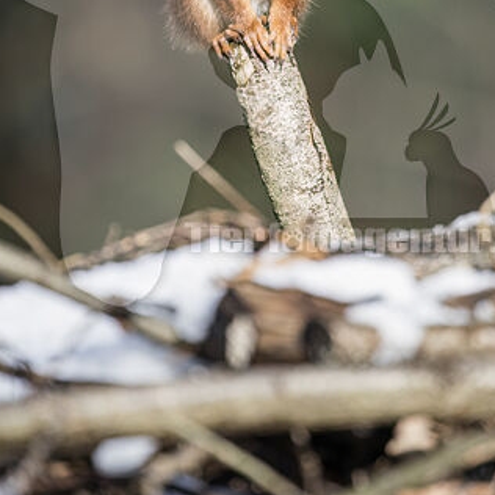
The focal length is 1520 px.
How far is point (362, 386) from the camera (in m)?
0.676
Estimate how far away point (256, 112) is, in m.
0.911
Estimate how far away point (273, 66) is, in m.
0.912
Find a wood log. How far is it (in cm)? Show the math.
Location: (290, 151)
Edge pixels: (242, 46), (329, 249)
Size in pixels = √((329 - 242)² + (249 - 46)²) = 221 px
Actual size ≈ 13.3 cm
Distance from the camera = focal length · actual size / size in pixels = 1520 · 13.3 / 221 = 91.5 cm
